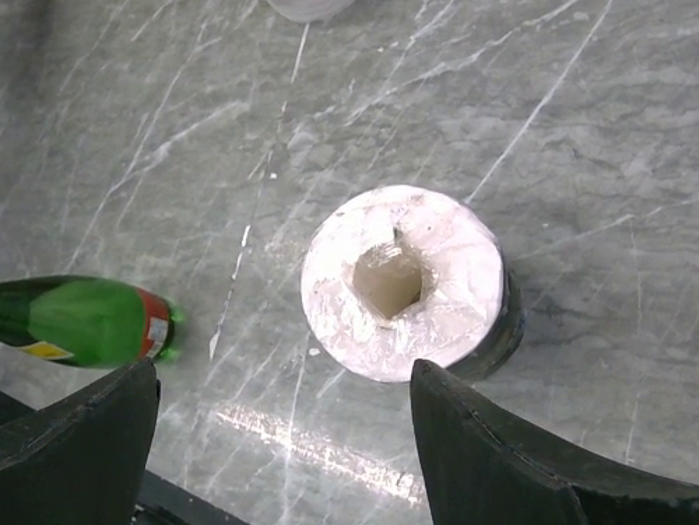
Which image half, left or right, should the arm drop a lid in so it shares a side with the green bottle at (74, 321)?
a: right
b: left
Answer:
b
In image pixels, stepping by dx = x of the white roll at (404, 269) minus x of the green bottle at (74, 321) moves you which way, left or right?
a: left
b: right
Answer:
b
